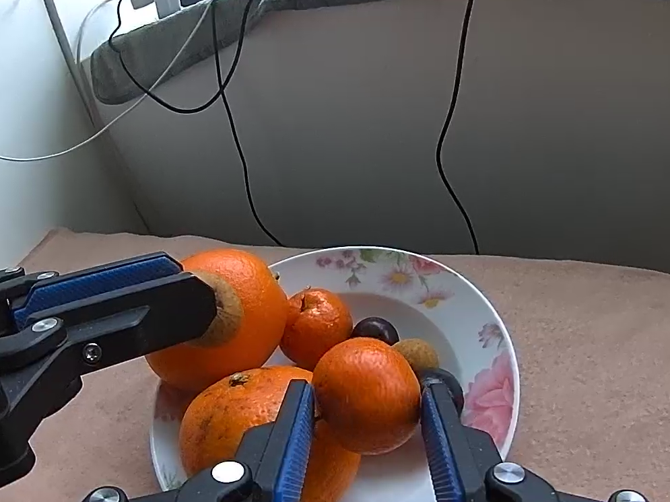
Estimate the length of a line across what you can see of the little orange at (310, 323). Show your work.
Actual size ≈ 4.0 cm
Edges: (281, 350), (339, 298)
Size in the image = √((339 - 281)² + (350 - 298)²) = 78 px
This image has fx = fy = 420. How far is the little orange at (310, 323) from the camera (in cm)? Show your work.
Distance from the camera = focal length · actual size / size in the image = 420 · 4.0 / 78 = 21.5 cm
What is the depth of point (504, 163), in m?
0.354
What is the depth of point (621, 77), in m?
0.259
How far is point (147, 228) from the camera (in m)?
0.609
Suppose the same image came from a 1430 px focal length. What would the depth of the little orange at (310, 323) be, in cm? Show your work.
Distance from the camera = focal length · actual size / size in the image = 1430 · 4.0 / 78 = 73.3 cm
